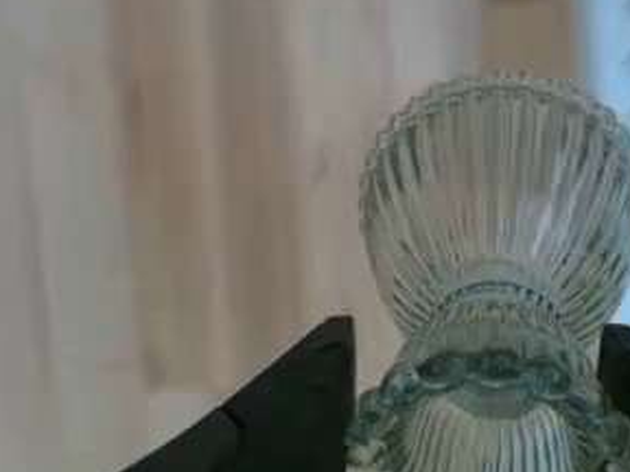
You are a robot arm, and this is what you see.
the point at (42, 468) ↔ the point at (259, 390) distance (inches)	12.9
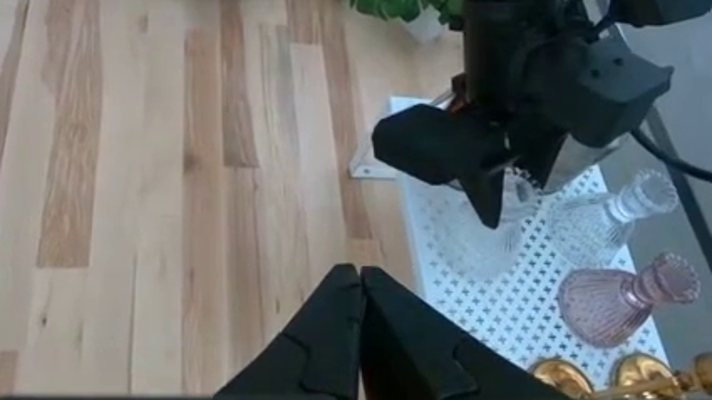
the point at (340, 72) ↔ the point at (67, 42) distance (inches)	13.2
